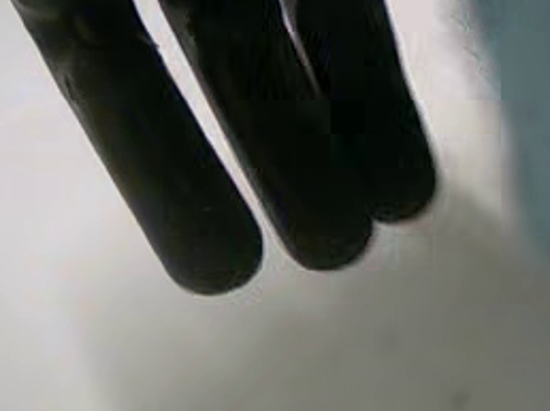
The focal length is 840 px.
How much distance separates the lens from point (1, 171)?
324mm

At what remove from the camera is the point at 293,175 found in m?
0.13

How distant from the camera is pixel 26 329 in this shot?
0.25m

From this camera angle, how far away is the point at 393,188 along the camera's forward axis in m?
0.14

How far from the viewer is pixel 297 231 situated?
135mm

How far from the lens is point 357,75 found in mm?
142

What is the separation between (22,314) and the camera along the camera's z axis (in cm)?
25.4

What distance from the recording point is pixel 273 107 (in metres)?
0.13
